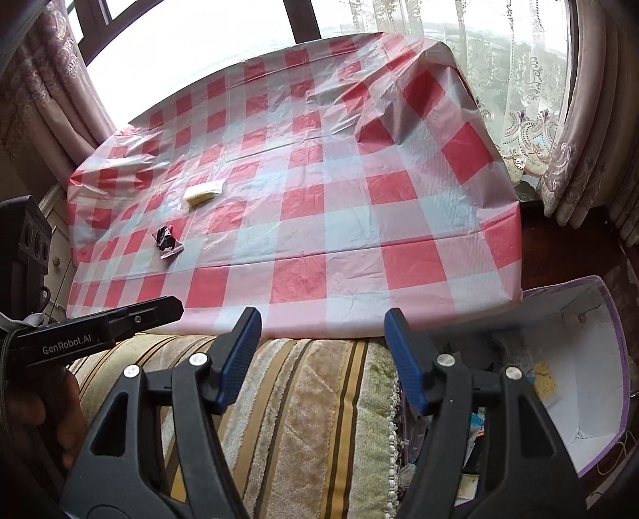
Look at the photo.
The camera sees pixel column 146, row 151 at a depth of 52 cm.
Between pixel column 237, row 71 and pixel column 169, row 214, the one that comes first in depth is pixel column 169, row 214.
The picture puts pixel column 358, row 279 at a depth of 23 cm.
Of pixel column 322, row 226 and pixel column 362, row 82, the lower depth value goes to pixel column 322, row 226.
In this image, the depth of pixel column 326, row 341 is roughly 19 cm.
